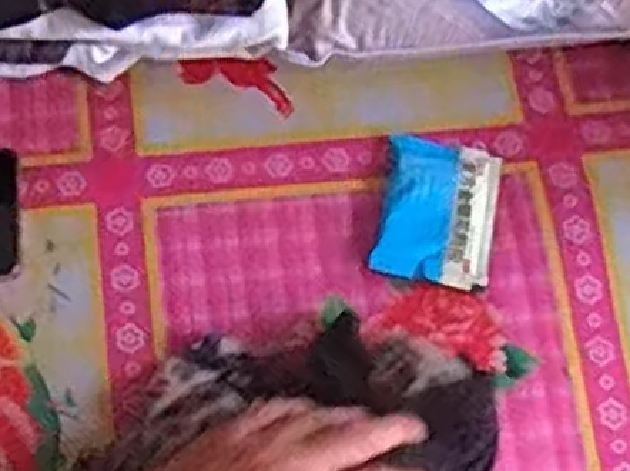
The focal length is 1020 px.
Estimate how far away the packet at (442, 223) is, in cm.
56.3
